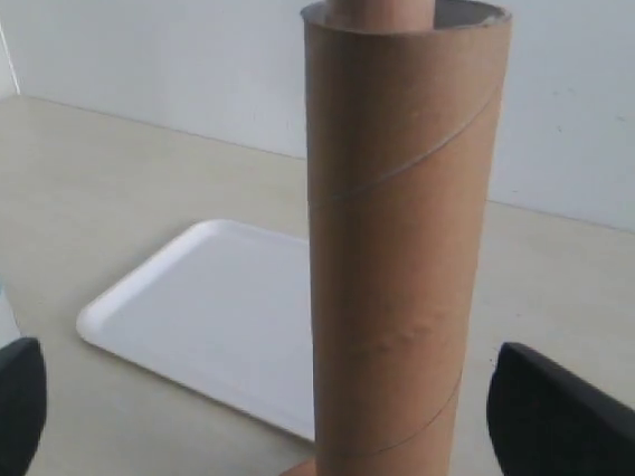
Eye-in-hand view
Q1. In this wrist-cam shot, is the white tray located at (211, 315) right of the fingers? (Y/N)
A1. N

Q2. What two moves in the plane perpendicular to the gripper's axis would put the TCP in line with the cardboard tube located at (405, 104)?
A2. The gripper should go 3.0 cm to the right and 5.5 cm up.

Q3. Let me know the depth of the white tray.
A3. Roughly 45.3 cm from the viewpoint.

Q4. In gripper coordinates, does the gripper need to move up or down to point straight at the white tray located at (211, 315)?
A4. In the gripper's frame, the vertical direction toward the white tray located at (211, 315) is down.

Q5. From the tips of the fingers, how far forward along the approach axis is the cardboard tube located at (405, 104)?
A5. Looks like 2.6 cm.

